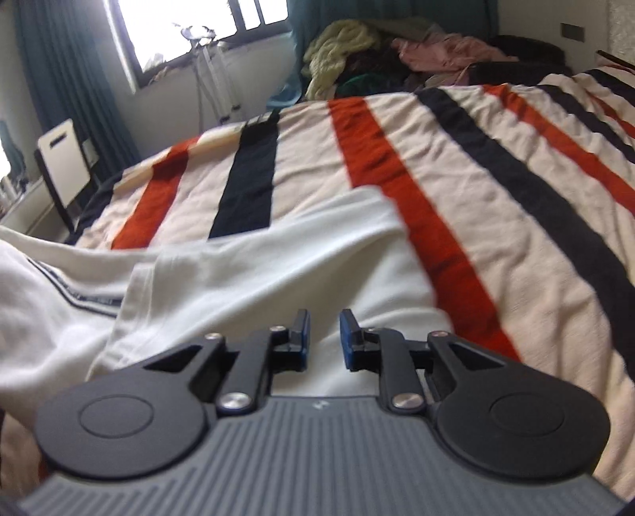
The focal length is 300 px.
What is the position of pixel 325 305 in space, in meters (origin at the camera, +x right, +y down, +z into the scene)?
(0.001, 0.038, 0.201)

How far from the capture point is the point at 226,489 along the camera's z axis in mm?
34

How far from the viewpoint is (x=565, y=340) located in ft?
0.579

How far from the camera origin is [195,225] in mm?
426

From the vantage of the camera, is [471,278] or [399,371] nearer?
[399,371]

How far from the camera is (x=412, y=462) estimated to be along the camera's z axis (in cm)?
4.1

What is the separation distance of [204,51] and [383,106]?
1230 mm

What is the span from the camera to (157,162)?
0.609 metres

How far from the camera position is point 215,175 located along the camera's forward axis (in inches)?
21.57

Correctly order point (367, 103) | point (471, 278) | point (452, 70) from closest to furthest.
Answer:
point (471, 278) < point (367, 103) < point (452, 70)

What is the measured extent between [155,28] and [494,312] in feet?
7.421

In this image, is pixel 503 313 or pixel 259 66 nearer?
pixel 503 313

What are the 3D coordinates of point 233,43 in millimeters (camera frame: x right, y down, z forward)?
(-568, -1294, 1469)

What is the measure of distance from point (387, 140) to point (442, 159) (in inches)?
4.49

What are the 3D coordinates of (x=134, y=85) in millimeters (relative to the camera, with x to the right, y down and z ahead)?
(-1280, -1106, 1461)

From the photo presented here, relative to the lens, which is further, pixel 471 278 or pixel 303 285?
pixel 471 278

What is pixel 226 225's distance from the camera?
40.7 cm

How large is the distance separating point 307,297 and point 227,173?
1.398 feet

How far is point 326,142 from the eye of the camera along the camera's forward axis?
0.545 meters

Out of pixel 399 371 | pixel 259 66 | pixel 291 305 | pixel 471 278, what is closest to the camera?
pixel 399 371

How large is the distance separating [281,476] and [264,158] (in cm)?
56.4

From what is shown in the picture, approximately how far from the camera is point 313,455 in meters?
0.044

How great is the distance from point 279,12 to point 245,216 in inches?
70.18
